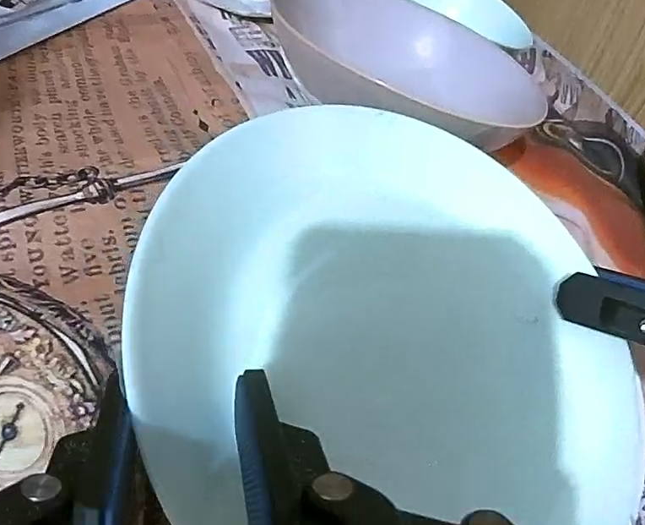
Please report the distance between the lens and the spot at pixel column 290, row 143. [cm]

16.8cm

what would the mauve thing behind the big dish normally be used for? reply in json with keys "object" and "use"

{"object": "bowl", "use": "holding or serving food"}

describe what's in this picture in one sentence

a black gripper is over a big pale mint dish, with a mauve bowl and another mint dish behind it on a newspaper-print covering.

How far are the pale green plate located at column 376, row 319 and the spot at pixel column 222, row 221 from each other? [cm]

6.0cm

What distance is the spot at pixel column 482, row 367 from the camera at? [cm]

17.4cm

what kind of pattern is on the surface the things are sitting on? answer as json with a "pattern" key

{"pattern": "vintage newspaper-style print with text and a clock or watch face"}

